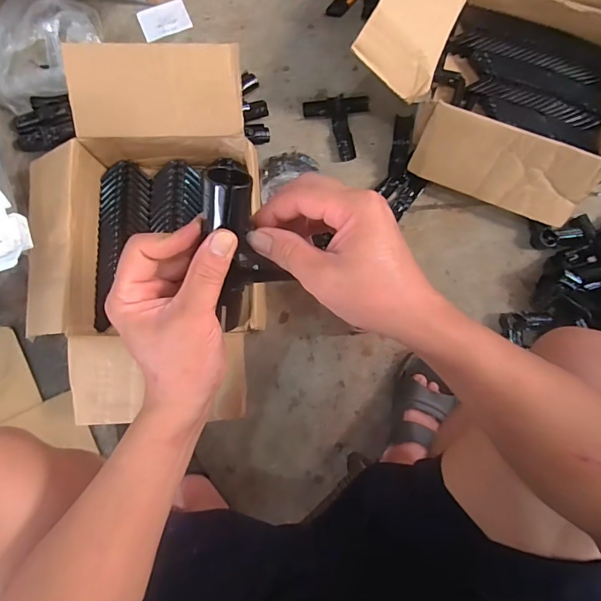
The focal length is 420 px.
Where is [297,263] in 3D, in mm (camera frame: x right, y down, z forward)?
(-2, -25, 280)

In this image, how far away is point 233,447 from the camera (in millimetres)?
758

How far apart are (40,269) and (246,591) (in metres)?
0.552

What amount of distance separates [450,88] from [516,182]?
0.701 ft

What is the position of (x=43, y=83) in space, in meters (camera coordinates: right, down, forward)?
(-0.465, -0.392, 0.725)

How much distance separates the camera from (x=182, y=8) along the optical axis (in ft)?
2.688

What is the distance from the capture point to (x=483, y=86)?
761mm

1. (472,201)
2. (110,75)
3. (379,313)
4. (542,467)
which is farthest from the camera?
(472,201)

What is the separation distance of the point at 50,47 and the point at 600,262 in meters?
1.024

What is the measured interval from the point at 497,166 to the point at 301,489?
0.664 m

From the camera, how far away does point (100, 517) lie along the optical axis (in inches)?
11.55

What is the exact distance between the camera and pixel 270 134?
791 mm

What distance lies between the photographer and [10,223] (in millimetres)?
578

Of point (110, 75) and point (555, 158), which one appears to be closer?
point (110, 75)

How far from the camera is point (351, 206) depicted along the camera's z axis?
0.877 ft

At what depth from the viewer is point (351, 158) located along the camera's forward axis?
2.627 feet

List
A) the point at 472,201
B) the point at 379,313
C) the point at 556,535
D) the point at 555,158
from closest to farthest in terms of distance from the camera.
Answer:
1. the point at 379,313
2. the point at 556,535
3. the point at 555,158
4. the point at 472,201

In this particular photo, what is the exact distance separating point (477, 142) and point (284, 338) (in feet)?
1.581

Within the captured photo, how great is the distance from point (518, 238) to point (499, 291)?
0.110m

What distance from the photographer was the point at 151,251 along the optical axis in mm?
283

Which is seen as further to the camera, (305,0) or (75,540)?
(305,0)

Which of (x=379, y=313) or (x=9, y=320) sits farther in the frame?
(x=9, y=320)

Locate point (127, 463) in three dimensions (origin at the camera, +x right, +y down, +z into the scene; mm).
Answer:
(-122, 113, 298)
